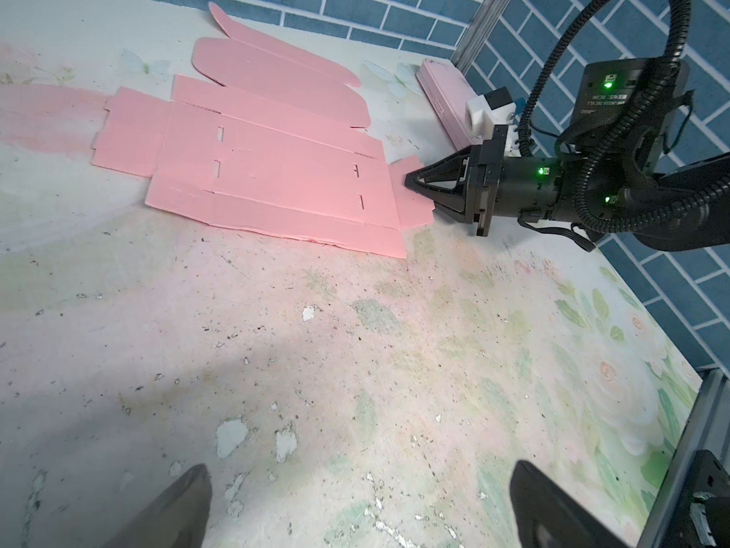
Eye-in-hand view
Figure out whether point (28, 185) or the flat pink paper box at (273, 156) is nearer the camera.
Point (28, 185).
What's the length of the vector from point (456, 461) to the flat pink paper box at (273, 156)?
Approximately 31.9 centimetres.
Tell me if point (308, 66) is nearer to the camera than 20 centimetres. Answer yes or no.
No.
How far off is point (456, 461) from whoever took this picture?
Approximately 24.1 centimetres.
how far away is point (583, 432) from point (417, 25)
Approximately 68.4 centimetres.
Say which is more distant from the camera: point (417, 25) or point (471, 371).
Point (417, 25).
I'd like to know which is nearer the camera: point (583, 432) or point (572, 313).
Point (583, 432).
How far do you reckon point (572, 313) is from point (28, 185)?
Approximately 56.5 centimetres.
